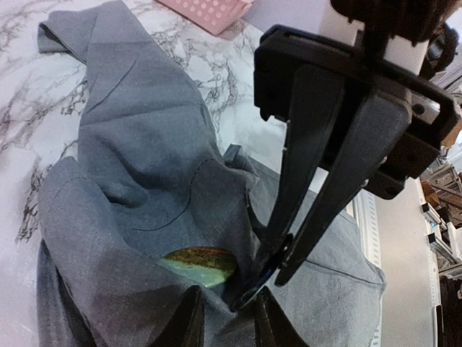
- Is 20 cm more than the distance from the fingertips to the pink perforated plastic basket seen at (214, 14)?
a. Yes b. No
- b.
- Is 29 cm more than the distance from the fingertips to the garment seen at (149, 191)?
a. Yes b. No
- a.
